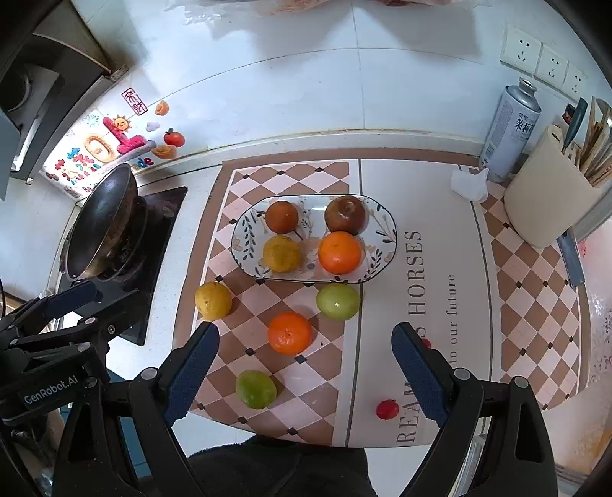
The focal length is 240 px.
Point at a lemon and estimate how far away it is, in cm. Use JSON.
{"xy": [213, 300], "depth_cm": 33.7}
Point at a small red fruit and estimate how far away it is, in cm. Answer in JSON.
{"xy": [387, 409], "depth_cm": 25.5}
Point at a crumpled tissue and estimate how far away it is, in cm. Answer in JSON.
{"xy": [469, 185], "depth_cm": 36.5}
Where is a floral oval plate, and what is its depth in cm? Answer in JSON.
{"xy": [386, 237], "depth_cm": 35.5}
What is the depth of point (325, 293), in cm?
31.5
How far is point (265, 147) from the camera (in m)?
0.486
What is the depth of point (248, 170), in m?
0.503
